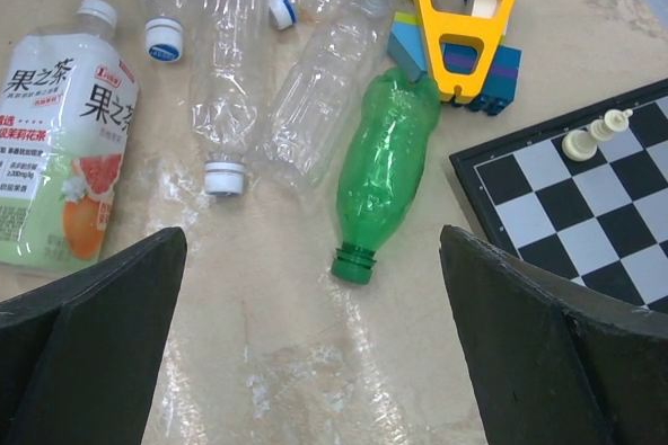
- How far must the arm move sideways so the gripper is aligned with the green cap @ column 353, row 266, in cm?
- 2.8 cm to the right
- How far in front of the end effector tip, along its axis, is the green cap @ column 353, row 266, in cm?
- 7.7 cm
